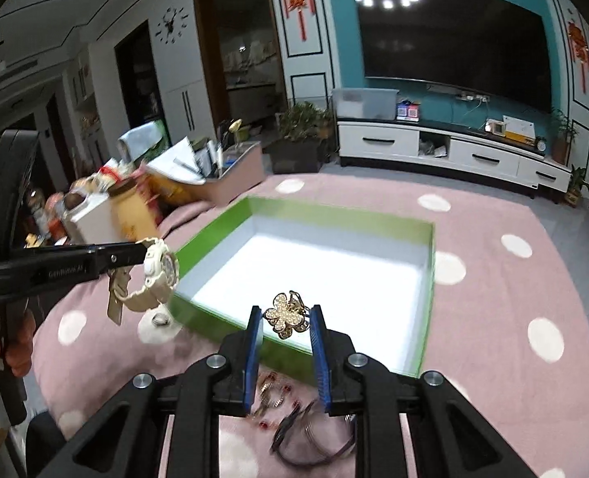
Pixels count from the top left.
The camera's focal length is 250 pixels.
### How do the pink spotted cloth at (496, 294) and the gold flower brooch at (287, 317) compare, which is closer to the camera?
The gold flower brooch, it seems.

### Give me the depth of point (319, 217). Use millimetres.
344 millimetres, roughly.

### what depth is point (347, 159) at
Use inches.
The depth is 73 inches.

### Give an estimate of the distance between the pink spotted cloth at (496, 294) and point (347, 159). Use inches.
It's about 69 inches.

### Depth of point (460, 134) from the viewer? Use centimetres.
That's 136 centimetres.

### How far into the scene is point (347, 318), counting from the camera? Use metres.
Its depth is about 0.26 metres.

